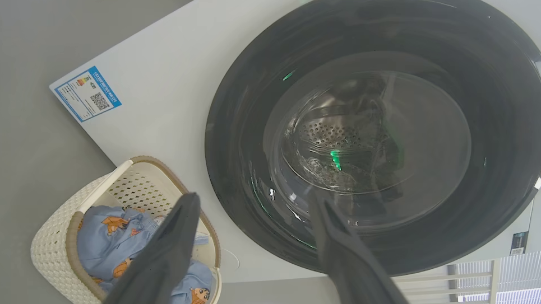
check: width of the small blue label at (88,97) < 3 centimeters? Format: JSON
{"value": false}
